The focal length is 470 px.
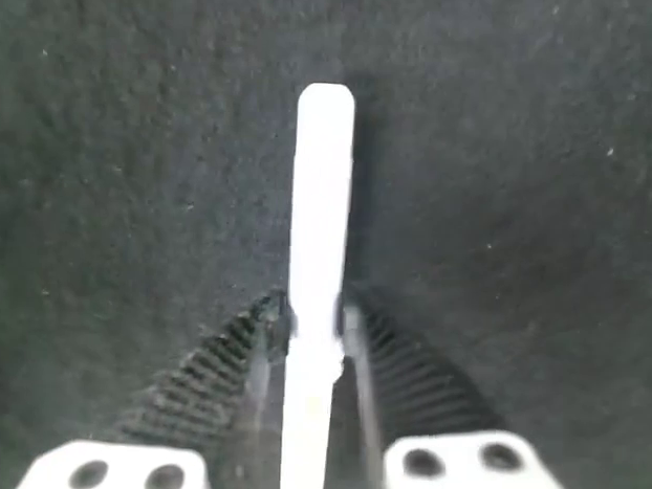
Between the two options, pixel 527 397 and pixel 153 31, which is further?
pixel 527 397

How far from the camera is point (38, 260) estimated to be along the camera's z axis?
13.9cm

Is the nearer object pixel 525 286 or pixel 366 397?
pixel 366 397

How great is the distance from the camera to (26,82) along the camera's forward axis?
11.8cm

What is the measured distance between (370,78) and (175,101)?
49 mm

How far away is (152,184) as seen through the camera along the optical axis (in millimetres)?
128

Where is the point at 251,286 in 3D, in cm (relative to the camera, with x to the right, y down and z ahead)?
(-2.2, 1.2, 14.0)

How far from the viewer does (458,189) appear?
126 mm

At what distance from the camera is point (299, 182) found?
0.113 m

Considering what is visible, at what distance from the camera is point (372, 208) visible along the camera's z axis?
0.129 metres

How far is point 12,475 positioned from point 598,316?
212 millimetres

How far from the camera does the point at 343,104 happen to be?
106 mm

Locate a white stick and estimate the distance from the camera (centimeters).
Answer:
(323,195), 11.3 centimeters

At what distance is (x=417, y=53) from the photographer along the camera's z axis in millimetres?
113

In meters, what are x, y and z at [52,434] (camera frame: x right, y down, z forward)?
(-0.096, 0.067, 0.167)

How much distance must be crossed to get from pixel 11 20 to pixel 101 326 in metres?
0.087

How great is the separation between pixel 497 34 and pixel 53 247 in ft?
0.429
